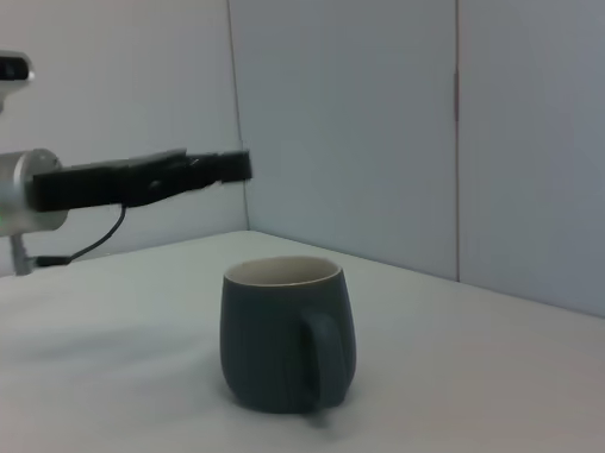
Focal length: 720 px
Measure the width of the cup from the image. Report lengths in cm. -> 8.9 cm
What depth does the camera see the cup at (cm)? -> 45.8 cm
